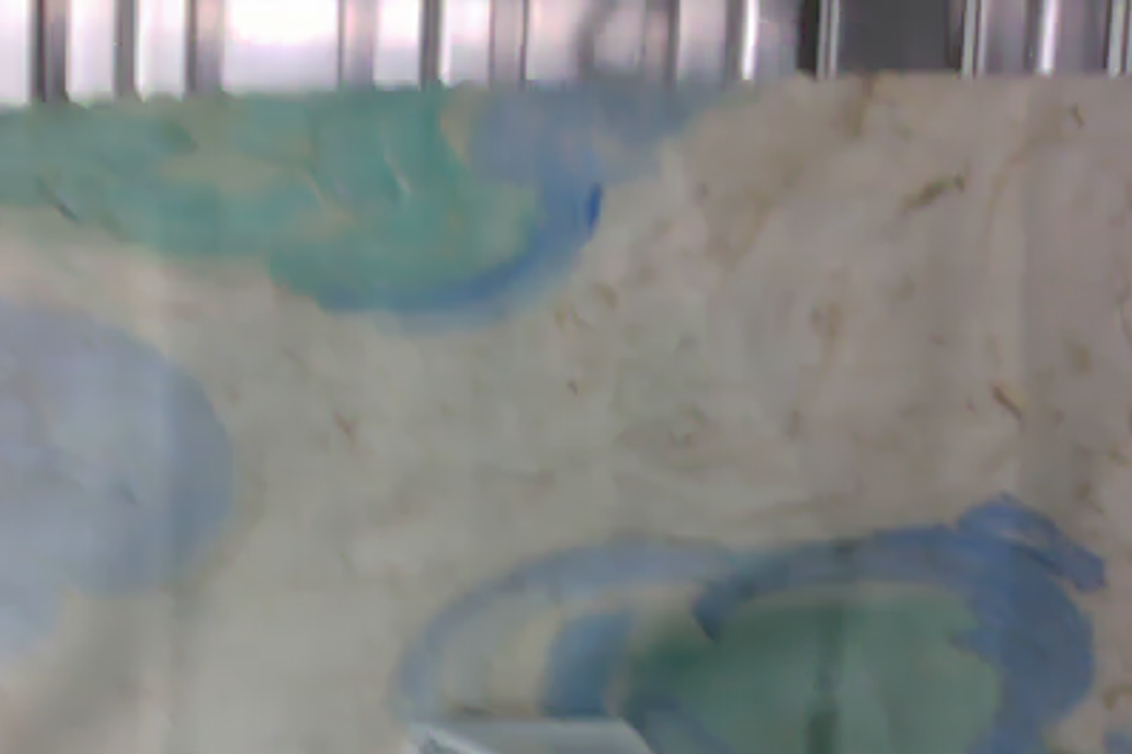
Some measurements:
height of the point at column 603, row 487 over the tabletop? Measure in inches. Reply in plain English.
It's 0.0 inches up.
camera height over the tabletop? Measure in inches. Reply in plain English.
The camera is at 13.4 inches.
